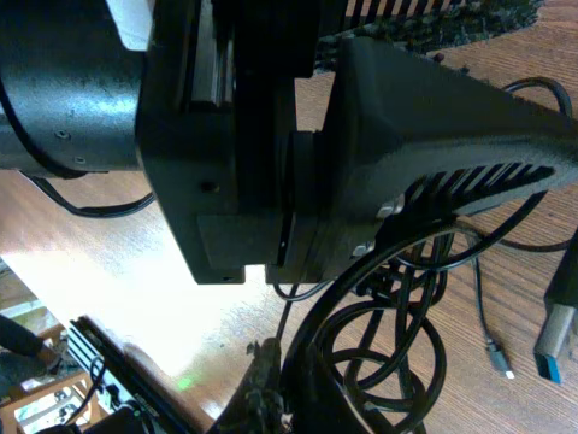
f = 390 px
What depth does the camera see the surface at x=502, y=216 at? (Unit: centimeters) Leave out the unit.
23
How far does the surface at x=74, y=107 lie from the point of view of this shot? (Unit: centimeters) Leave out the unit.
8
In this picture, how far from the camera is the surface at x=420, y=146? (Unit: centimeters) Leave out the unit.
6
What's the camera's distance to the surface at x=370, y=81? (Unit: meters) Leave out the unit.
0.06
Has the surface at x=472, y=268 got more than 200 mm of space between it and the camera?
Yes.
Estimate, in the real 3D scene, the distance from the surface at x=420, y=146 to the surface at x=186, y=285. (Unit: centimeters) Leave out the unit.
40
